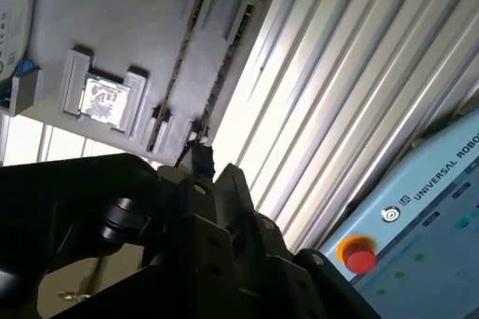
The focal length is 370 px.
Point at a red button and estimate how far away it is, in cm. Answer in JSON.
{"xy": [360, 258], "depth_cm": 34.1}
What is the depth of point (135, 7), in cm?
28.2
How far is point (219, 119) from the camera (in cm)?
32.6
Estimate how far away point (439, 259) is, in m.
0.37
